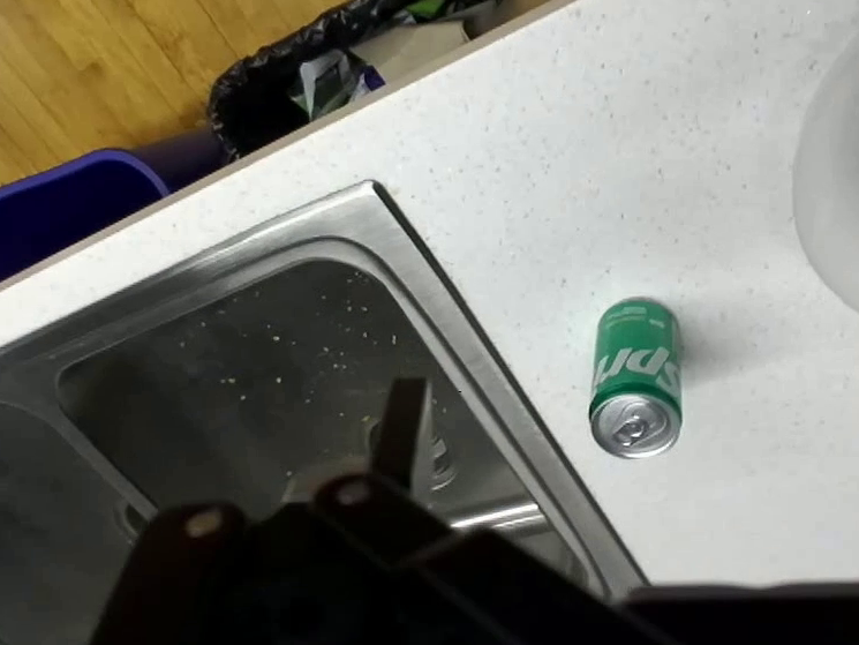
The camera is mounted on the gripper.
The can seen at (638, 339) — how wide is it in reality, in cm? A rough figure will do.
5
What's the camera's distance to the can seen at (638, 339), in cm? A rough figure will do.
55
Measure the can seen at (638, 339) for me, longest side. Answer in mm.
109
